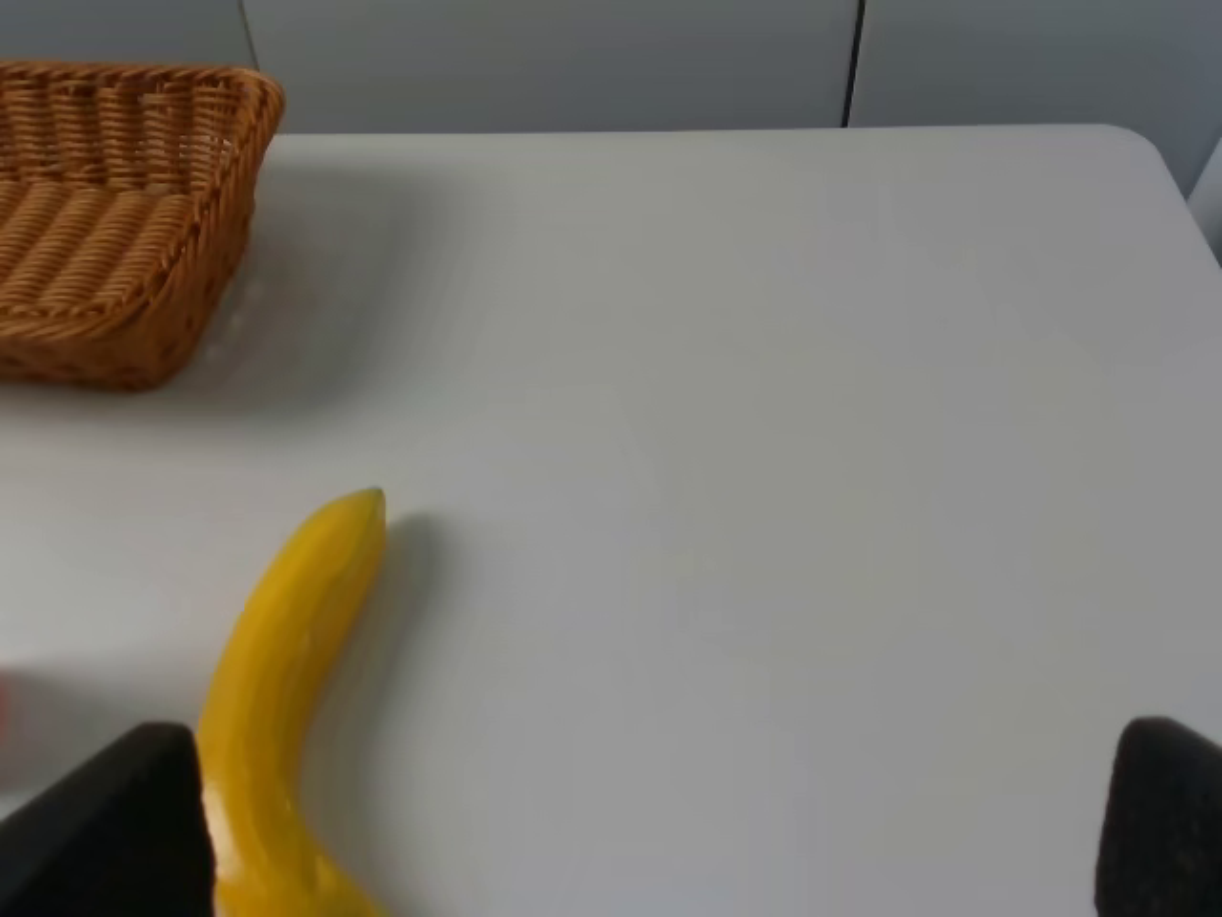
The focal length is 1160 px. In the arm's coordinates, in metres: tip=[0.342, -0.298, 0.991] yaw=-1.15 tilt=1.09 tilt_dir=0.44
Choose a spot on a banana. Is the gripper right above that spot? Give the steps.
Banana: pixel (273, 870)
Where the gripper would land: below the image
Offset right in the image ≈ -0.104 m
Offset up in the image ≈ 0.076 m
Image right, in the arm's axes = (cos(yaw), sin(yaw)) = (cos(-1.15), sin(-1.15)) = (0.408, -0.913)
Image up, in the arm's axes = (-sin(yaw), cos(yaw)) = (0.913, 0.408)
Move = offset right × image right + offset up × image up = -0.104 × (0.408, -0.913) + 0.076 × (0.913, 0.408) = (0.027, 0.126) m
New position = tip + move = (0.342, -0.298) + (0.027, 0.126) = (0.369, -0.172) m
Distance to move = √(0.027² + 0.126²) = 0.129 m
Lined up (within 0.02 m)? 0.129 ≥ 0.02, so no
